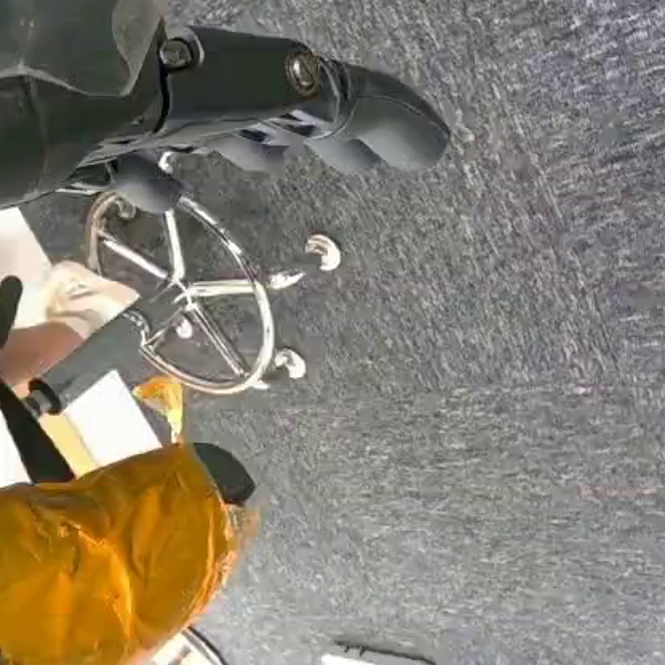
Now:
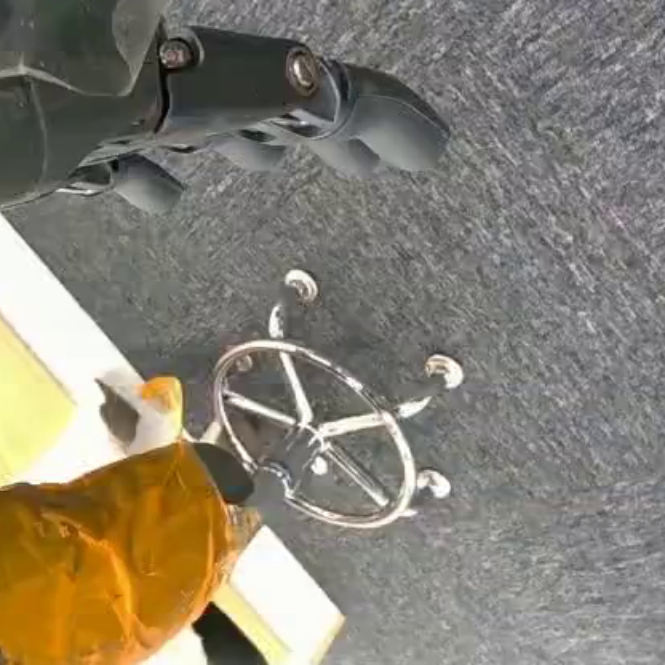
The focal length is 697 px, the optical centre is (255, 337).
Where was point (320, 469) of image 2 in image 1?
[185, 333]
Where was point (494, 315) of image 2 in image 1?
[383, 204]
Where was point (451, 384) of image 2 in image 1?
[327, 266]
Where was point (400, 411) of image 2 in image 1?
[271, 282]
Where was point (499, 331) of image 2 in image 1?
[383, 221]
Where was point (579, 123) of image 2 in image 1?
[508, 16]
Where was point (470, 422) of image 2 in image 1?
[337, 309]
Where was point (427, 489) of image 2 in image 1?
[283, 368]
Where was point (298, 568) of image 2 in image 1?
[146, 427]
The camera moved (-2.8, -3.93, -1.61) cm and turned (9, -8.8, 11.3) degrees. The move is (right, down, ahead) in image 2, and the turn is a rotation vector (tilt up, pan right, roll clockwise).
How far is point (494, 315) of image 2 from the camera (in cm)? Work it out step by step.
Same point in image 1: (383, 204)
Lens distortion: small
Corrected for the turn = (383, 204) rotated by (-9, 8.8, -11.3) degrees = (475, 278)
Disparity in y = 278 - 315 = -37 px
Pixels from centre = 278 - 337 = -59 px
Depth = (focal length * move down - pixels from centre * move ahead) / disparity = (697 * (-3.93) - (-59) * (-1.61)) / (-37) = (-2739.21 - 94.99) / (-37) = -2834.2 / (-37) = 76.6 cm
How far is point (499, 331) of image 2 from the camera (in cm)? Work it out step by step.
Same point in image 1: (383, 221)
Lens distortion: small
Corrected for the turn = (383, 221) rotated by (-9, 8.8, -11.3) degrees = (479, 295)
Disparity in y = 295 - 331 = -36 px
Pixels from centre = 295 - 337 = -42 px
Depth = (focal length * move down - pixels from centre * move ahead) / disparity = (697 * (-3.93) - (-42) * (-1.61)) / (-36) = (-2739.21 - 67.62) / (-36) = -2806.83 / (-36) = 78.0 cm
